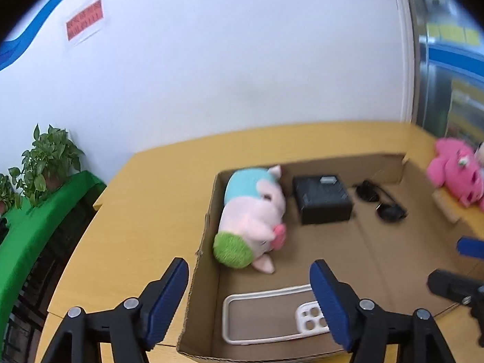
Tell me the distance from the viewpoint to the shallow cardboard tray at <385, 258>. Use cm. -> Somewhere near 28.9 cm.
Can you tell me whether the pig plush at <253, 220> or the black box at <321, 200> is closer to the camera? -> The closer one is the pig plush.
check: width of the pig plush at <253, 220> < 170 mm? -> Yes.
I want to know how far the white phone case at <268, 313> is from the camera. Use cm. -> Approximately 26.0 cm.
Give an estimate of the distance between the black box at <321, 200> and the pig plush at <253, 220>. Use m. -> About 0.149 m apart.
